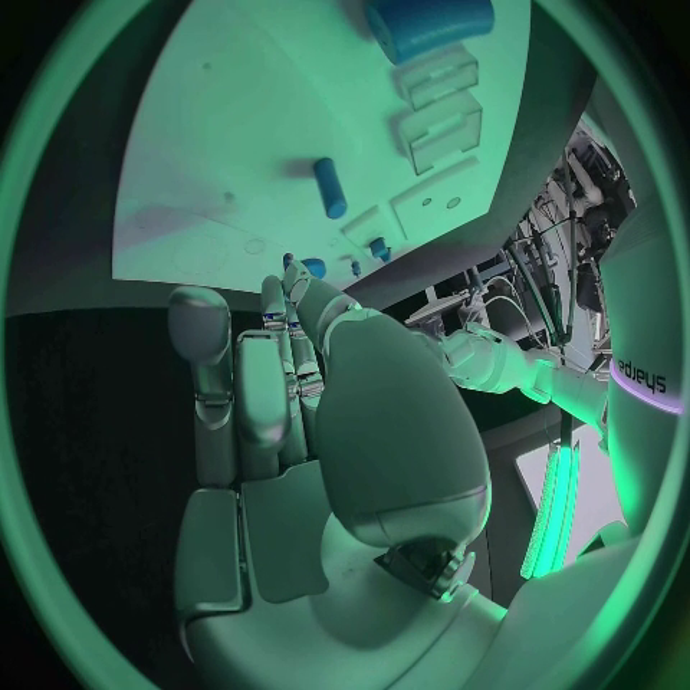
What depth would a depth sensor at the camera report for point column 502, row 437 in cm?
About 233 cm.

Determine whether point column 430, row 194 or point column 170, row 265 is closer to the camera.
Point column 170, row 265 is nearer the lens.

Give an estimate of the distance between point column 430, row 194 and point column 358, row 127. [cm]
roughly 13 cm

which is nearer, point column 240, row 177 or point column 178, row 255
It's point column 240, row 177.

Could you estimate how far point column 358, row 127 is from the camera in cm?
Somewhere near 11 cm.

Please compute the straight-line distance between point column 170, row 265 and point column 197, row 200. [cm]
My estimate is 8 cm.

What distance separates point column 197, row 200 from the camera in cm?
It's about 11 cm away.

